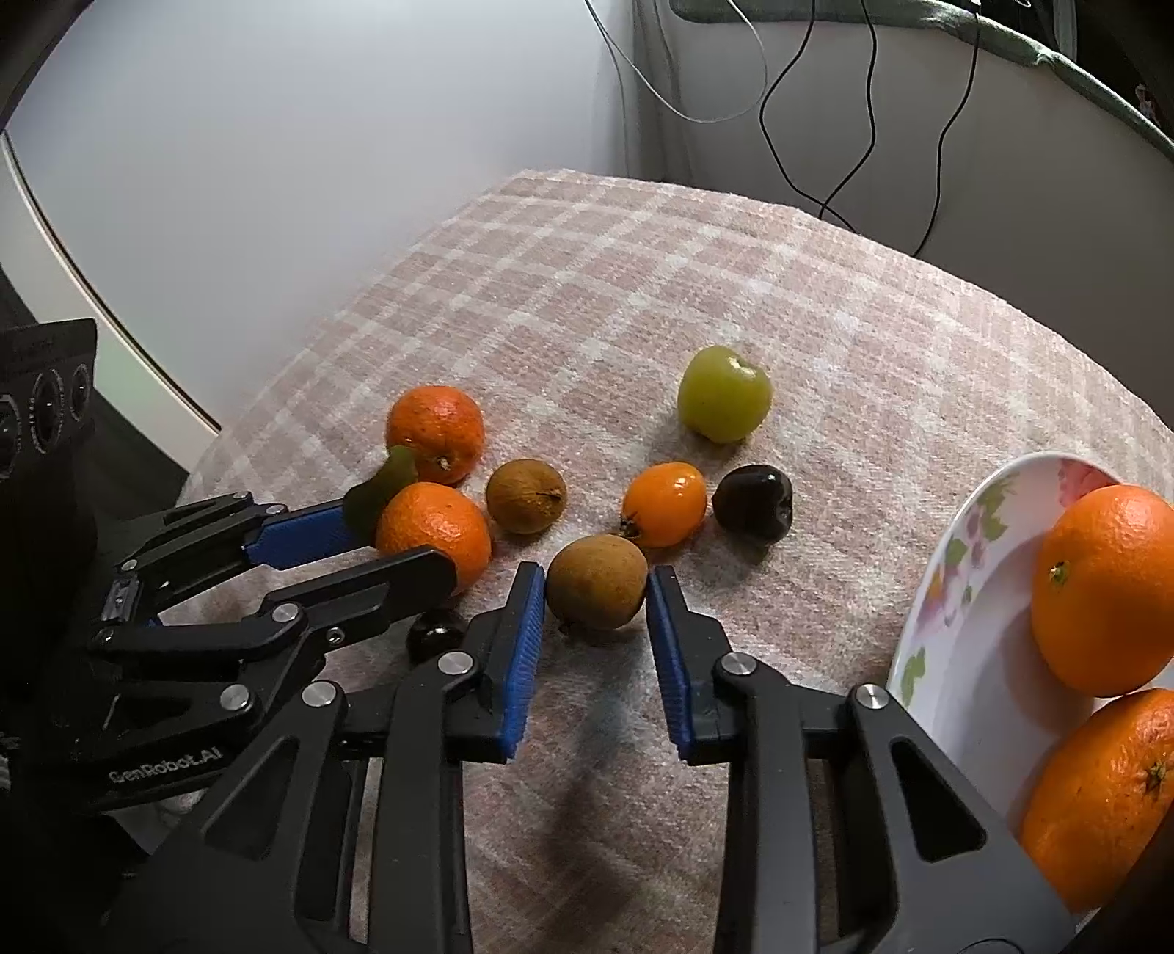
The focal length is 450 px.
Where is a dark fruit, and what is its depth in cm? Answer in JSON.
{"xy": [752, 498], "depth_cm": 12.8}
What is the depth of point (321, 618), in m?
0.09
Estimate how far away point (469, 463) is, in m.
0.17
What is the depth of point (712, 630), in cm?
9.2
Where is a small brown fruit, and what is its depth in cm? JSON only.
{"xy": [523, 492], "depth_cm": 14.4}
